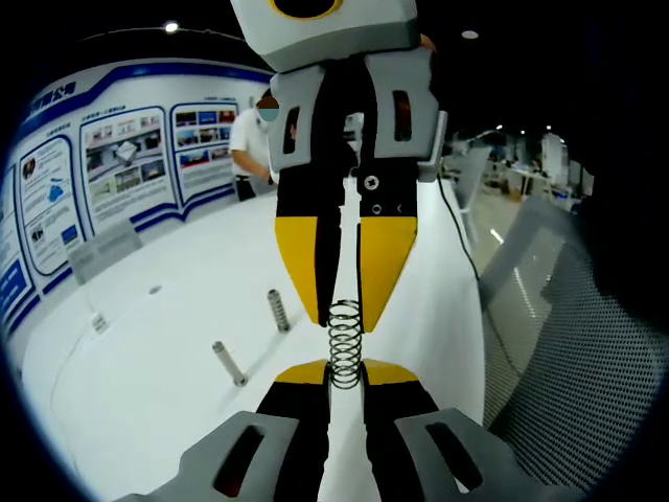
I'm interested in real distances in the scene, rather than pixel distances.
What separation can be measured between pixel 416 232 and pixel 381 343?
194mm

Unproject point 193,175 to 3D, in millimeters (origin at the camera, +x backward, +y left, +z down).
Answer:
(-1819, 1515, -846)

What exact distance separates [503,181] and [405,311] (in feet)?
15.814

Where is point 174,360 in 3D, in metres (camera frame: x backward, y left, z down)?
(-0.206, 0.218, 0.136)

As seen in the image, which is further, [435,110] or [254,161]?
[254,161]

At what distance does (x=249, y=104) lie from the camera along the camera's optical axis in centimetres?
218.7

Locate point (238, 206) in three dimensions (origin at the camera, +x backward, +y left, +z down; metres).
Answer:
(-1.105, 0.555, -0.276)

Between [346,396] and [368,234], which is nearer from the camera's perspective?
[368,234]

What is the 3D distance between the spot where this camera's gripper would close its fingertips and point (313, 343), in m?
0.138

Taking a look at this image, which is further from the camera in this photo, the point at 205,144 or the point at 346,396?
the point at 205,144

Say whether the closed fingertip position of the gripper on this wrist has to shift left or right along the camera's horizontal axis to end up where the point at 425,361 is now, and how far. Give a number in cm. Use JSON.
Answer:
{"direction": "right", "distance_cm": 8.6}

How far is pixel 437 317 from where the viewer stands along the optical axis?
0.259 metres

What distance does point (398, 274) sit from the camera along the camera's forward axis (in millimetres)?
75

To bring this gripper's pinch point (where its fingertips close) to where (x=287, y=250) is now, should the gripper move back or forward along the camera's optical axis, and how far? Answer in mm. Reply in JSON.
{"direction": "back", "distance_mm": 28}

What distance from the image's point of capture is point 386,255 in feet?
0.244

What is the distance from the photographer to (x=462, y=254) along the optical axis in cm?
40.1

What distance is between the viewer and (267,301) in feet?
1.052

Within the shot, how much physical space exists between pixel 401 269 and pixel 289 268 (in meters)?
0.045

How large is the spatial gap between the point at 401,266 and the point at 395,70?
84 millimetres

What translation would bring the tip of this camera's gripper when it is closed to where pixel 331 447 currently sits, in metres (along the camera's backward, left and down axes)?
(-0.015, 0.010, 0.095)

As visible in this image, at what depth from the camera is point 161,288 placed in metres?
0.375

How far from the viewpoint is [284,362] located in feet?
0.714

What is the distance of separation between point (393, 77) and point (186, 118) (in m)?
2.532

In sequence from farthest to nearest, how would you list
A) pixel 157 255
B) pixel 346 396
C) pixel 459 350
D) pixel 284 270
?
pixel 157 255 > pixel 284 270 > pixel 459 350 > pixel 346 396

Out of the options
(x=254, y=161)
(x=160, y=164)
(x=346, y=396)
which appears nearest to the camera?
(x=346, y=396)

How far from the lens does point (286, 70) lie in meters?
0.082

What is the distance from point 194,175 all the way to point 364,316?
2475 mm
